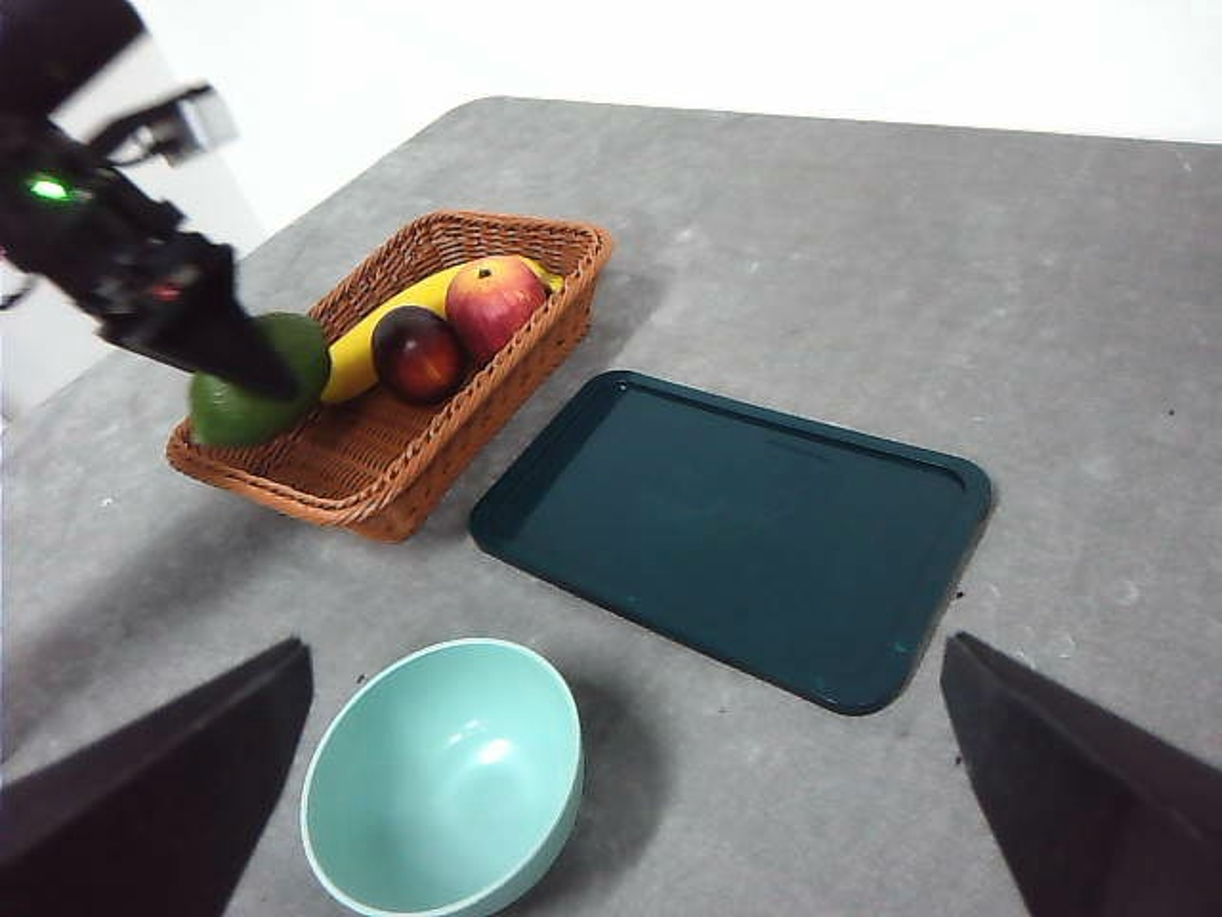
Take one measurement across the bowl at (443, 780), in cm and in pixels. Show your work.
True size ~ 11.7 cm
Opposite edges: (306, 777), (583, 777)
Apparent size = 583 - 306 = 277 px
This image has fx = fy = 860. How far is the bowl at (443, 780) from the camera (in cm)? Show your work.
Depth = focal length * true size / apparent size = 860 * 11.7 / 277 = 36.3 cm
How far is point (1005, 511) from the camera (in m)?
0.450
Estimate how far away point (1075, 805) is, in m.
0.091
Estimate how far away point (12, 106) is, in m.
0.371
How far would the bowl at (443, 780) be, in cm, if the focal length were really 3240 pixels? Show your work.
Depth = focal length * true size / apparent size = 3240 * 11.7 / 277 = 136.9 cm
